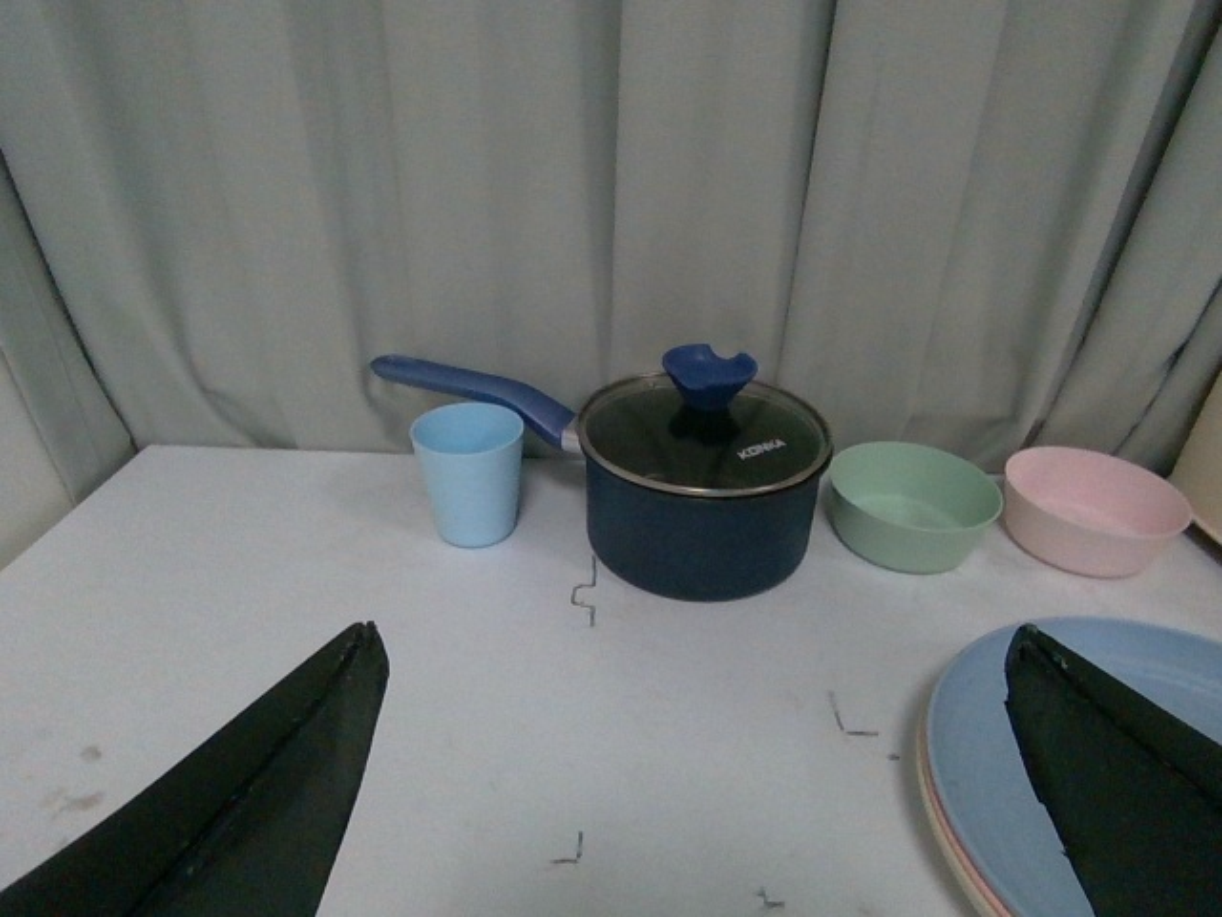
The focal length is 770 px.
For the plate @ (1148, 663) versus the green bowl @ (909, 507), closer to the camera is the plate.
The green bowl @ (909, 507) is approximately 11.8cm in width.
